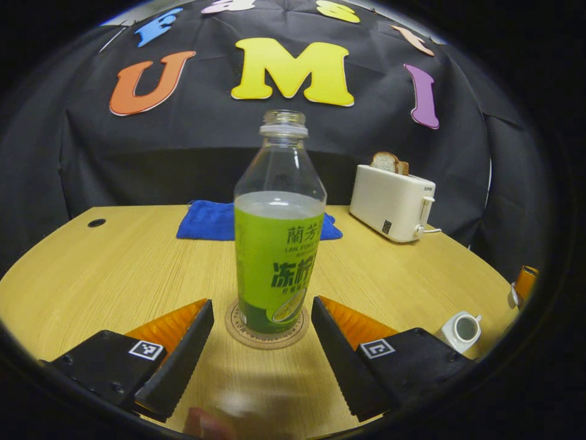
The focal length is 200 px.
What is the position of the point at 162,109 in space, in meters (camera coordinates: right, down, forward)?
(-0.330, -0.344, 0.352)

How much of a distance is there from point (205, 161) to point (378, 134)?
1.561ft

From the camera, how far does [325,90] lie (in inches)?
15.68

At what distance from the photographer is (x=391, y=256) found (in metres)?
0.32

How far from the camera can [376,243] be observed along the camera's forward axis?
364 mm

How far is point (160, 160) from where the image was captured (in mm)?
400

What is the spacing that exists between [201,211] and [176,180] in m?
0.14

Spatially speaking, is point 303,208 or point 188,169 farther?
point 188,169

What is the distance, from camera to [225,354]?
12.5 centimetres

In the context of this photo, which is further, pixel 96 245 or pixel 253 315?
pixel 96 245

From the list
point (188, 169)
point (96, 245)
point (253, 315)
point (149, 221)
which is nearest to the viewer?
point (253, 315)

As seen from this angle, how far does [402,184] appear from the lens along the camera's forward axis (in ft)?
1.08

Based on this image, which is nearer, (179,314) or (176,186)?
(179,314)

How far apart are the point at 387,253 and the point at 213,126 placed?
0.50 metres

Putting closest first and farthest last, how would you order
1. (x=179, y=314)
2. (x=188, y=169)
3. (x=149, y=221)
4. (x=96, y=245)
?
(x=179, y=314) → (x=96, y=245) → (x=149, y=221) → (x=188, y=169)

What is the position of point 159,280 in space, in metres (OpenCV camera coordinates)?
(-0.168, 0.088, 0.195)

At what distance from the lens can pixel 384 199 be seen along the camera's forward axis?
0.38 metres

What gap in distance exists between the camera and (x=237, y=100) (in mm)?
387

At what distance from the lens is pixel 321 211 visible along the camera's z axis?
115mm

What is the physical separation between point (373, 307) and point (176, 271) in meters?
0.26

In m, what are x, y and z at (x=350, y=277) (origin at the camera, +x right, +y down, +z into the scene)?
(0.083, 0.090, 0.258)

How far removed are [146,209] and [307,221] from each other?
1.671ft

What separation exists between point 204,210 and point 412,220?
18.02 inches
